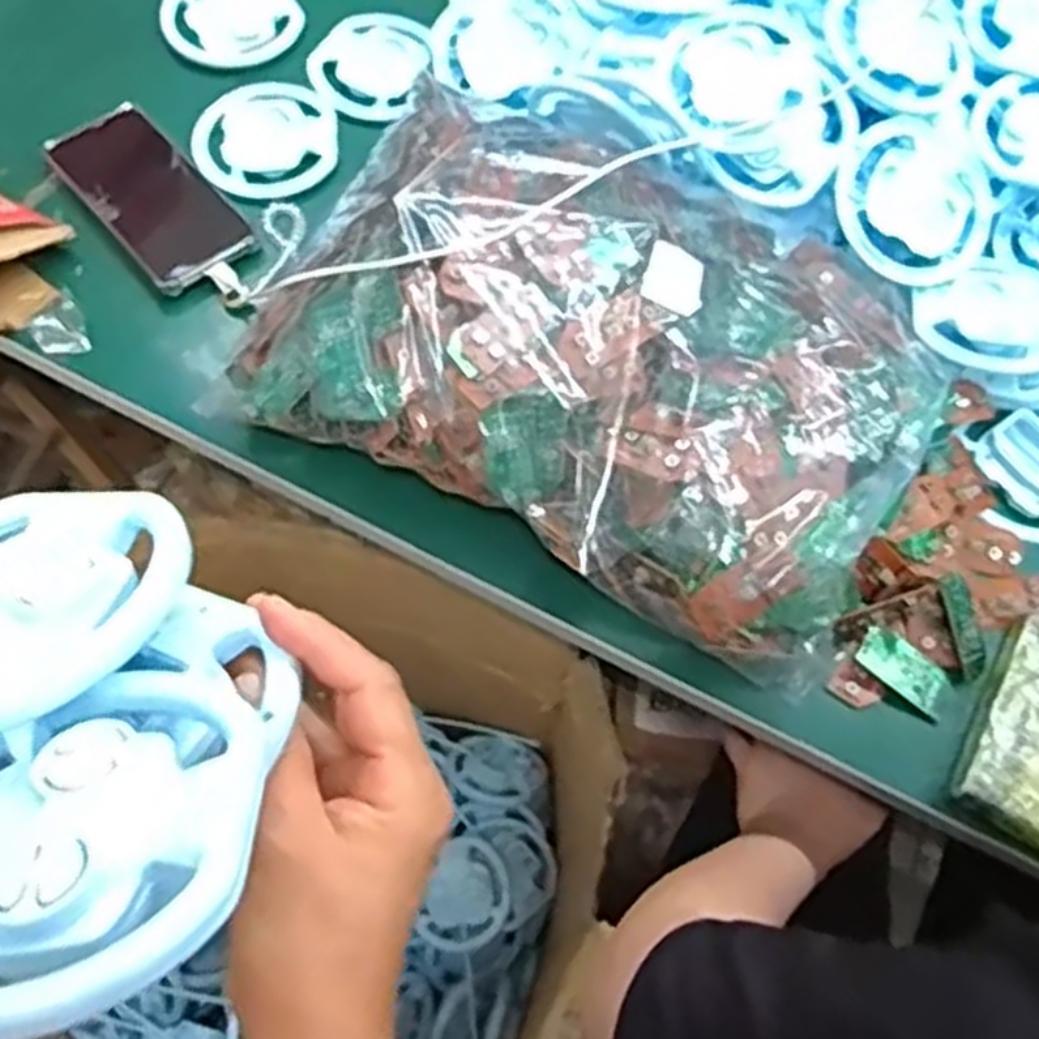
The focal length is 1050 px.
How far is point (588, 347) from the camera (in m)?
0.583
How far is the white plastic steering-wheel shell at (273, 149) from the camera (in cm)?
76.4
